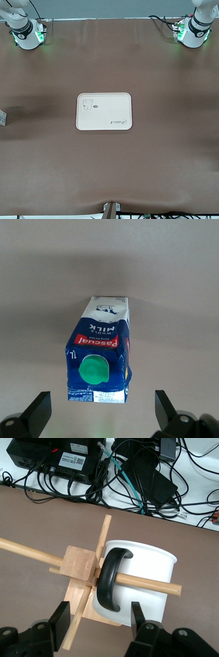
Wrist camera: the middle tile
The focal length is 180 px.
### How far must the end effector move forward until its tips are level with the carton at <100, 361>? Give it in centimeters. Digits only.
2.9

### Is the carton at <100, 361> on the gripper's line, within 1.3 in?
yes

